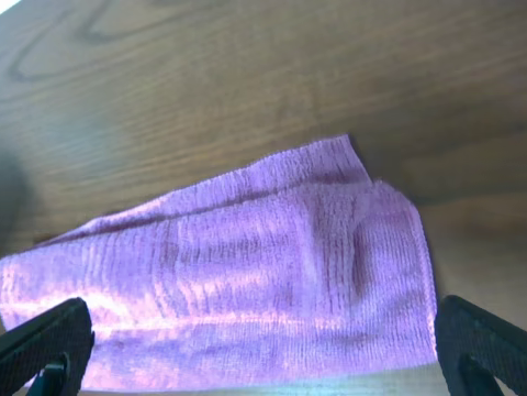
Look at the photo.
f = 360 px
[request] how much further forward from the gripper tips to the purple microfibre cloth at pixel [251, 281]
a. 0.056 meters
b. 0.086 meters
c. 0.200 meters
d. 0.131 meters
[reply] b.
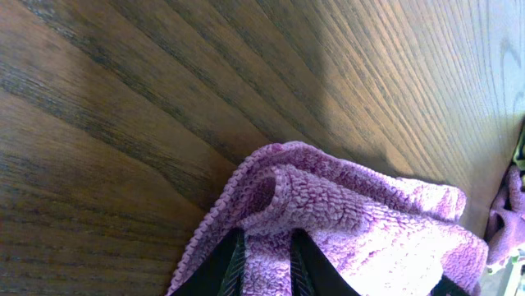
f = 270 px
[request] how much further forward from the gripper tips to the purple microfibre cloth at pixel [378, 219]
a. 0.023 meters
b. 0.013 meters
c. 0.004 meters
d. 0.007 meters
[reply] a.
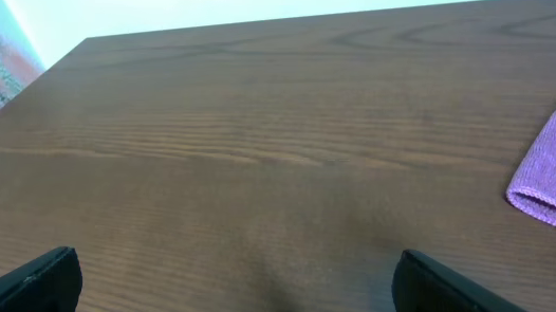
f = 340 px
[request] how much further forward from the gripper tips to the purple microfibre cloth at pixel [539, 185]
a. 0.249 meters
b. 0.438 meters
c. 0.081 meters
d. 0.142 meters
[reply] d.
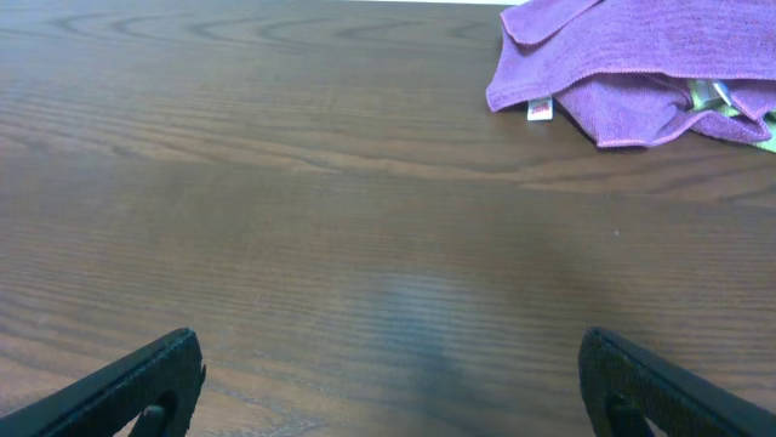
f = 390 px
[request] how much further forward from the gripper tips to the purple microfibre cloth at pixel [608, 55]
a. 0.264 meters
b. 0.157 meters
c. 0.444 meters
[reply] a.
